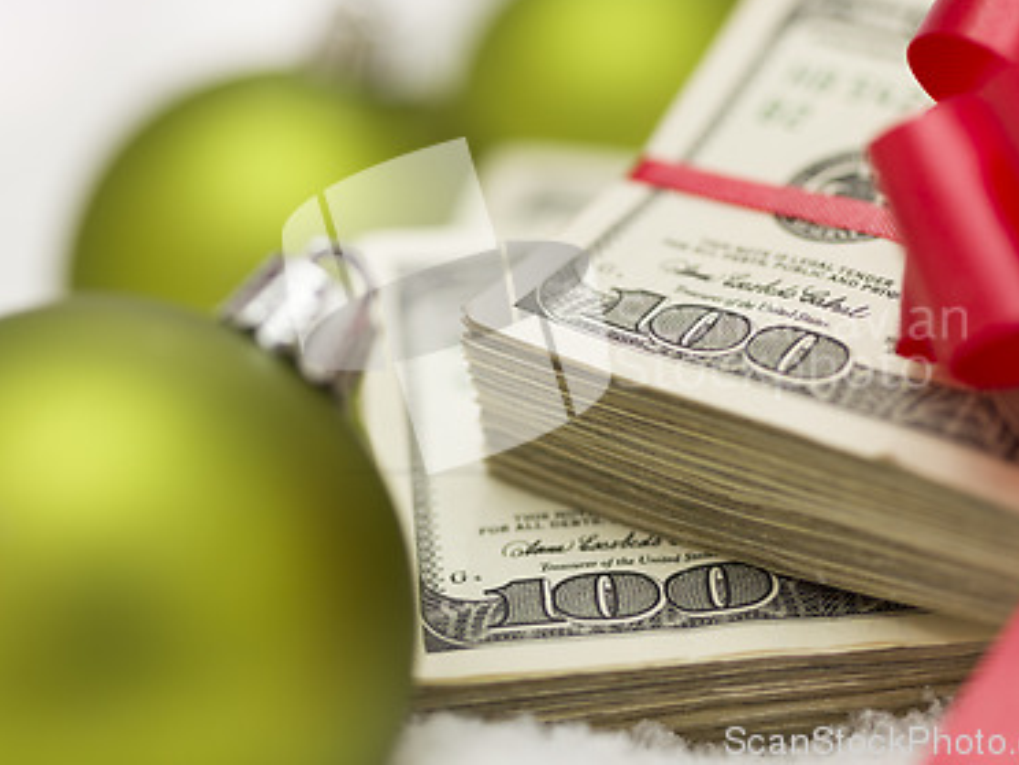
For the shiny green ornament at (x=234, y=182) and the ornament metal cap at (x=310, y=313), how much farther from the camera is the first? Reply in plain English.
The gap is 0.060 m.

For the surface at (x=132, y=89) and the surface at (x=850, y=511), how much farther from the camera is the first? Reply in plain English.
The gap is 0.154 m.

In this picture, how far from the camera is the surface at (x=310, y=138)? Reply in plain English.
0.325 m.

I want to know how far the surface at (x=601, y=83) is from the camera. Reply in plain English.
Maybe 0.338 m.

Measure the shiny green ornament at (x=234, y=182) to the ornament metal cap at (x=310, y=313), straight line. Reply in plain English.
I'd say 0.064 m.

